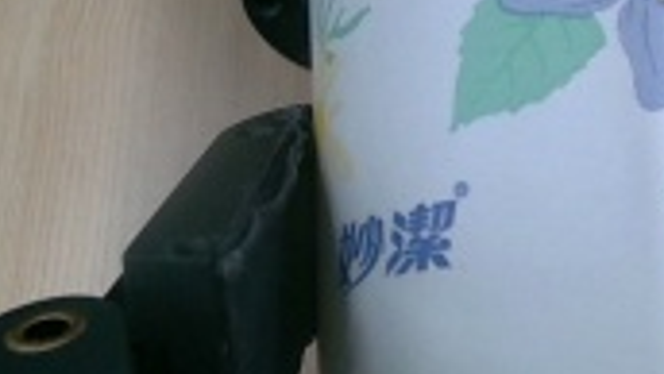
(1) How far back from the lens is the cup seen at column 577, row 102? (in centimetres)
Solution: 6.3cm
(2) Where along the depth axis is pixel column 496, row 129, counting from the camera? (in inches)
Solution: 2.5in
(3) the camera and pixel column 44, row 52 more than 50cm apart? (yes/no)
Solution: No
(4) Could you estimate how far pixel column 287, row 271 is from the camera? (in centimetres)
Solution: 7.7cm
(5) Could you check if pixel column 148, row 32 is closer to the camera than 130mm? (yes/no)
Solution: No
